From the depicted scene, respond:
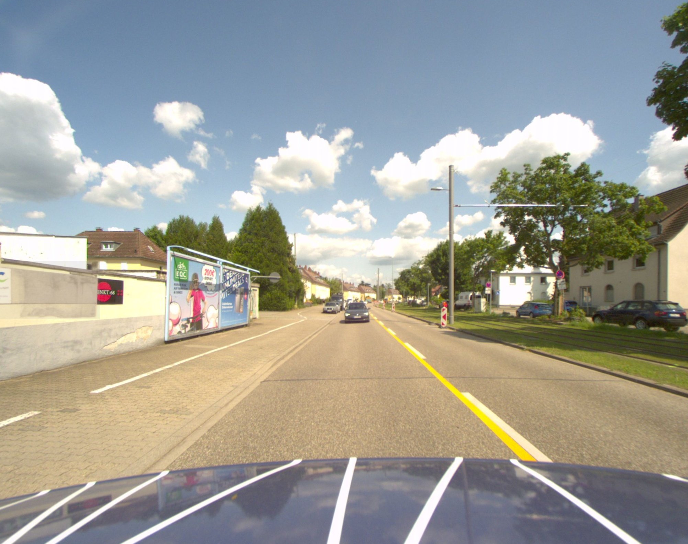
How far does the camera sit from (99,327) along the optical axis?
24.2 ft

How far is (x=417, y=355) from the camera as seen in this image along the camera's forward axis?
885 centimetres

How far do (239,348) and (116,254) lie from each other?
37.8 metres

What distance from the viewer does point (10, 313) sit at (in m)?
5.55

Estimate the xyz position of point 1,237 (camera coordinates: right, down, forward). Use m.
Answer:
(-15.10, -1.46, 14.58)

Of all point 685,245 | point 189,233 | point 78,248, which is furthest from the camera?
point 189,233

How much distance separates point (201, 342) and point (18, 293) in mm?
6237

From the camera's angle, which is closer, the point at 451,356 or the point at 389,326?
the point at 451,356

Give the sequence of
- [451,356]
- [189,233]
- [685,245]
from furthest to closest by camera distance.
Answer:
[189,233] → [685,245] → [451,356]

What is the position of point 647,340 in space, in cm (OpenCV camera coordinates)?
(1273, 286, 1247)

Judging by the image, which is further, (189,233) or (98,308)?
(189,233)

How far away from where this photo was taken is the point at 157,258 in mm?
42140

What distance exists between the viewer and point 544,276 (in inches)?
2226

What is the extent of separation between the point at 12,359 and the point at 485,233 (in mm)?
39077

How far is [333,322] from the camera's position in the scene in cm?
2378

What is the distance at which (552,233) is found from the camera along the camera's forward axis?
73.3ft

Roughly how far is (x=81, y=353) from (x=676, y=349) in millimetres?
17449

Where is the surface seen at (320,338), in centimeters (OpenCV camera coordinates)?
(-104, 304, 1386)

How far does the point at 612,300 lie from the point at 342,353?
35.1 meters

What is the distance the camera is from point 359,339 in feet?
43.1

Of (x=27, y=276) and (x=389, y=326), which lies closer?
(x=27, y=276)

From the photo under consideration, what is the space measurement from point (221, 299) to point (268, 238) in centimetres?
2656

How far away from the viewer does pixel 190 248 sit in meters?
54.0
